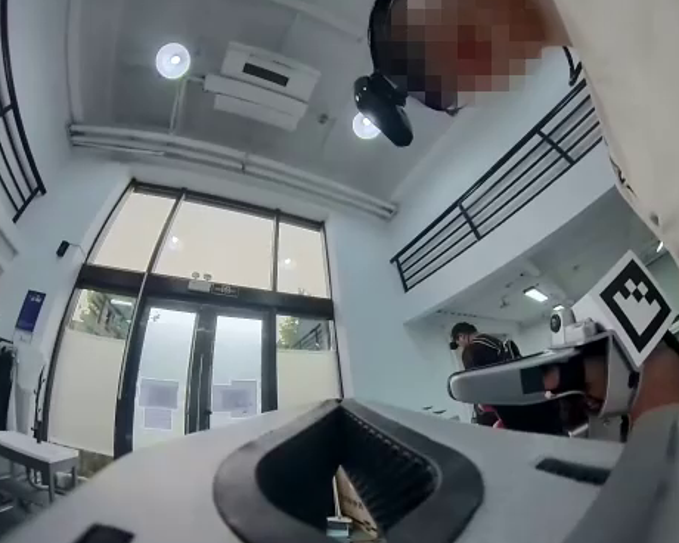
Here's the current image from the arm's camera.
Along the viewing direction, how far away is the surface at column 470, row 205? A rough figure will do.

300 cm

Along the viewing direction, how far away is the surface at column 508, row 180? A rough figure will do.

255 cm

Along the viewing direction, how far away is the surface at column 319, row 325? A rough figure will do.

323 cm

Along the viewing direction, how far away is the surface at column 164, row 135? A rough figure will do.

264 cm

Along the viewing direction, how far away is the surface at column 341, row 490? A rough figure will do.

162 cm

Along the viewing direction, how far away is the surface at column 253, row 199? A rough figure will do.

375 cm

